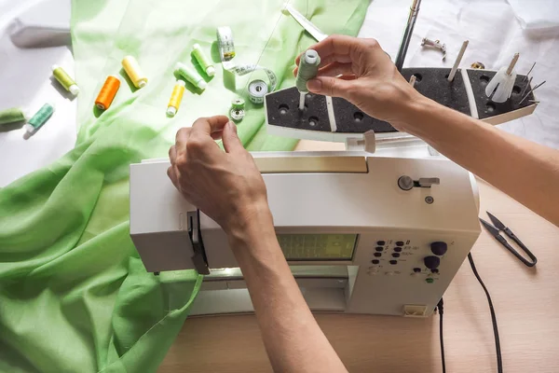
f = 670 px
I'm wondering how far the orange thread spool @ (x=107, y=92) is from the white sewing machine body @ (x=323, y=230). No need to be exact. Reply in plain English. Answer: Best guess: 477 millimetres.
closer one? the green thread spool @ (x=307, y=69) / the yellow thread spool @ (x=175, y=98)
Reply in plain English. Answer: Should be the green thread spool.
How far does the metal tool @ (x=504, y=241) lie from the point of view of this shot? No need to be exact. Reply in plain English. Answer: The camera is 923 millimetres from the metal tool @ (x=504, y=241).
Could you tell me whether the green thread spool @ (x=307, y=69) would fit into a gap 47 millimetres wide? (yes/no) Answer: Yes.
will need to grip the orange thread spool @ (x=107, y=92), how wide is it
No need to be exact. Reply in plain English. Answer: The orange thread spool @ (x=107, y=92): about 23 millimetres.
